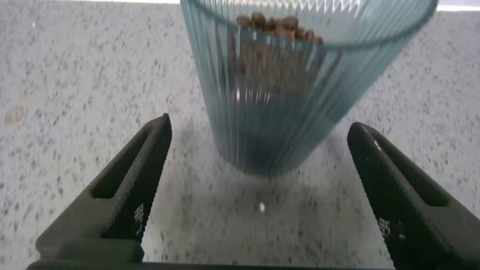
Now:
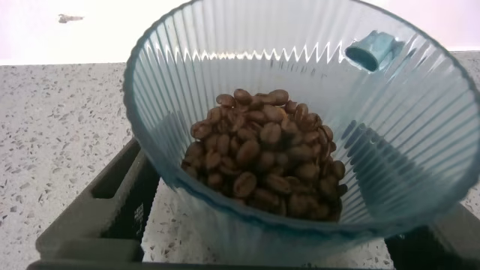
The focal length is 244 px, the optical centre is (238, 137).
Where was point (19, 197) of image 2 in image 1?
[68, 105]
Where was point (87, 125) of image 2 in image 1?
[120, 54]
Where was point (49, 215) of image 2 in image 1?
[92, 120]
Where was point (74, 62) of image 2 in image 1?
[107, 0]
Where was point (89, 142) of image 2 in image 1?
[122, 68]
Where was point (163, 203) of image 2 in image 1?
[184, 119]
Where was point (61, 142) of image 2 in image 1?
[98, 66]
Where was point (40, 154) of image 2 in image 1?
[82, 74]
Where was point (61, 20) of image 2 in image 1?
out of view
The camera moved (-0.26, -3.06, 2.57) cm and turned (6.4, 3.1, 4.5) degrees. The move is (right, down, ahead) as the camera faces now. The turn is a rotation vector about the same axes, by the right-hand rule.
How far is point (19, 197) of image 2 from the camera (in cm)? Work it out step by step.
In image 1: (68, 105)
Lens distortion: small
Corrected for the turn = (68, 105) rotated by (-6.4, -3.1, -4.5) degrees = (48, 146)
Disparity in y = 146 - 197 = -51 px
Pixels from centre = 146 - 137 = 9 px
Depth = (focal length * move down - pixels from centre * move ahead) / disparity = (244 * (-3.06) - 9 * 2.57) / (-51) = (-746.64 - 23.13) / (-51) = -769.77 / (-51) = 15.1 cm
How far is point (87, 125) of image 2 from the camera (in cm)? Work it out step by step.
In image 1: (120, 54)
Lens distortion: small
Corrected for the turn = (120, 54) rotated by (-6.4, -3.1, -4.5) degrees = (102, 91)
Disparity in y = 91 - 125 = -34 px
Pixels from centre = 91 - 137 = -46 px
Depth = (focal length * move down - pixels from centre * move ahead) / disparity = (244 * (-3.06) - (-46) * 2.57) / (-34) = (-746.64 - (-118.22)) / (-34) = -628.42 / (-34) = 18.5 cm
